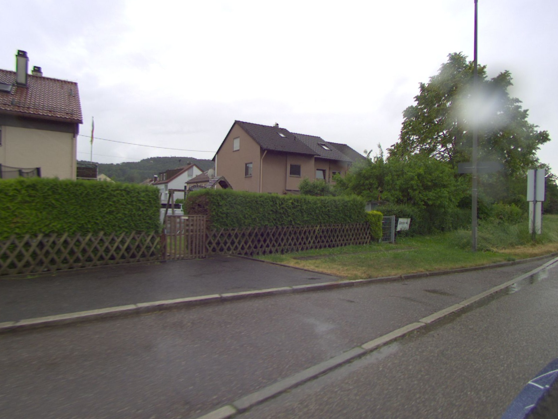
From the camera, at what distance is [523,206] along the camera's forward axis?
37345 mm

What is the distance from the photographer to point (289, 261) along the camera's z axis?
8.37m

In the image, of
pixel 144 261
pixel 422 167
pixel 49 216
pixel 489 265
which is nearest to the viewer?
pixel 49 216

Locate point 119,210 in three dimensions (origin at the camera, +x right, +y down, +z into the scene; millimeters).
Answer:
(-3273, 25, 7075)

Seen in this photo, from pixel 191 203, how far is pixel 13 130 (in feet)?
45.0

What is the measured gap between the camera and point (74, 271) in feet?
20.8

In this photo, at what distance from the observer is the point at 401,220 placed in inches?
580

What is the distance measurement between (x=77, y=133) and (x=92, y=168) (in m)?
3.78

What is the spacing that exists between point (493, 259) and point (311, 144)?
29.9 m

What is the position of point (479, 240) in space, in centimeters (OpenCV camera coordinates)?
(645, 95, 1193)

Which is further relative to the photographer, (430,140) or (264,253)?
(430,140)

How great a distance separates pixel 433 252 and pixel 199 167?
6307cm

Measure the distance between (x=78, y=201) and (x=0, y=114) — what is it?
14471 millimetres

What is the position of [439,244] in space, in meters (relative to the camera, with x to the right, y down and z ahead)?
(5.83, 1.24, 13.37)

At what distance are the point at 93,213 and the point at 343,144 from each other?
43.0m

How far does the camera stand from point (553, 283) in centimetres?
788

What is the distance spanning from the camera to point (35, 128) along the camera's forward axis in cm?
1726

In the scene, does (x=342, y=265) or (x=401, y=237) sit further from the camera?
(x=401, y=237)

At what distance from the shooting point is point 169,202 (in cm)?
1382

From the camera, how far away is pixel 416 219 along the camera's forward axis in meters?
15.5

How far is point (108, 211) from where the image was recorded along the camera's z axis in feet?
22.6

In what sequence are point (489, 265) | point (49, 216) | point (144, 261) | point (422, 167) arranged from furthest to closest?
point (422, 167) → point (489, 265) → point (144, 261) → point (49, 216)

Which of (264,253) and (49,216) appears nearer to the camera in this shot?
(49,216)
